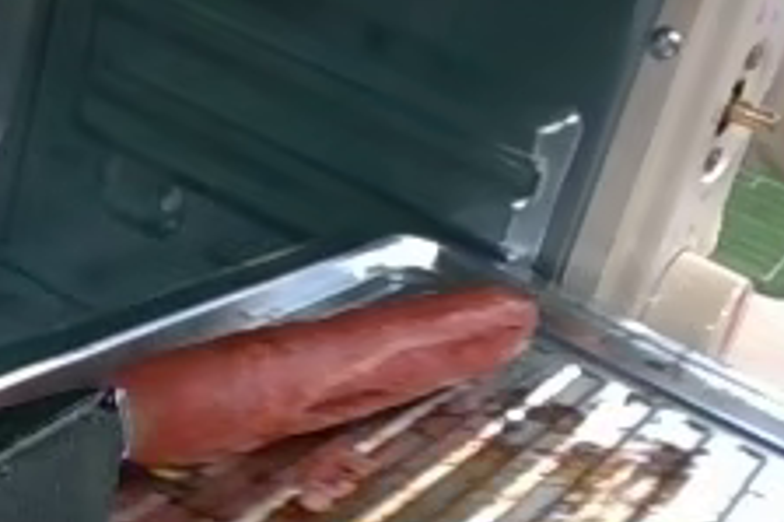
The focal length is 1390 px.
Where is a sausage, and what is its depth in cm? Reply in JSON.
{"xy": [232, 394], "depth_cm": 27.0}
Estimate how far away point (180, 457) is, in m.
0.264
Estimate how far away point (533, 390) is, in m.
0.342
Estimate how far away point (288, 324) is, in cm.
29.4
